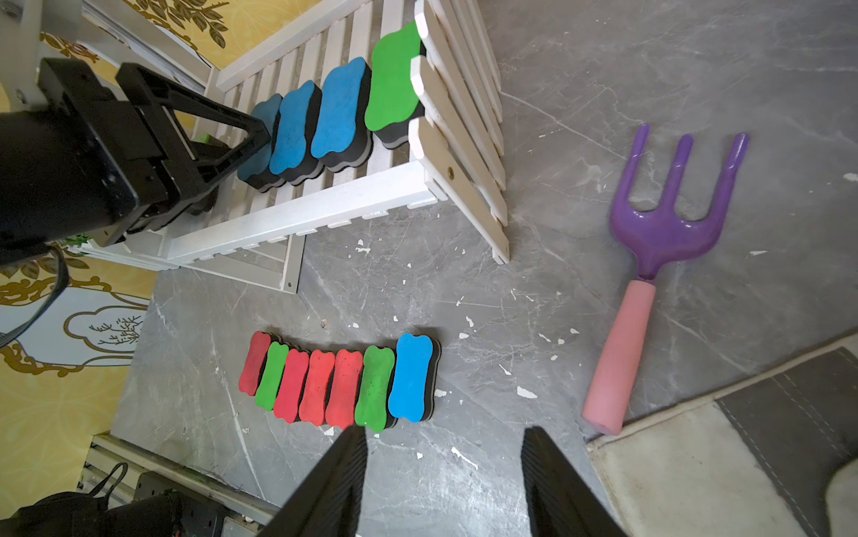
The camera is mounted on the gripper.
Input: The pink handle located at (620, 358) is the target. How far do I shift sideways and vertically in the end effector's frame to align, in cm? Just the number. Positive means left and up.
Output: -12.7, -5.8
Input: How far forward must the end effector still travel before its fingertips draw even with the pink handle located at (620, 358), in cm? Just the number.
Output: 10.2
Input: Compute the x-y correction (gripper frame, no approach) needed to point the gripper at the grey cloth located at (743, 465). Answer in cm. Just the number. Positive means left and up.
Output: -18.3, -9.2
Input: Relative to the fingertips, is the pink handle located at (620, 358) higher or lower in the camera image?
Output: higher
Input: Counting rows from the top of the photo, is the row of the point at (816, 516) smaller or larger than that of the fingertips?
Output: larger
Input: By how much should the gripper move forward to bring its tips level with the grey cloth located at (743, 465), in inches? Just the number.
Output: 2.1
